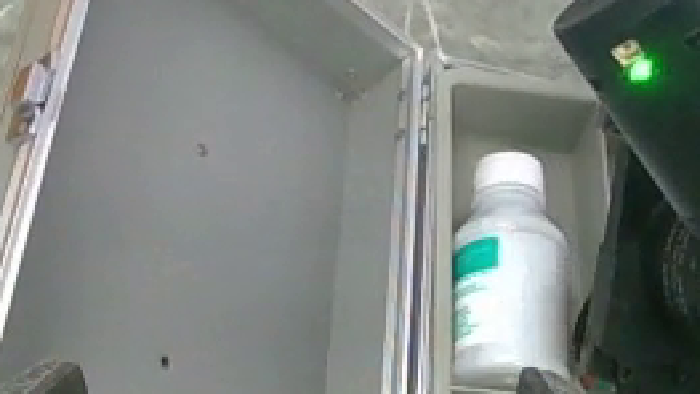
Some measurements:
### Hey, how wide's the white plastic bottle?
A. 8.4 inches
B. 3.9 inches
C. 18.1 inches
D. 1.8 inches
D

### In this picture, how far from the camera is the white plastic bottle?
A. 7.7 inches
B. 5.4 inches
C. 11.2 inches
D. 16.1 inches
D

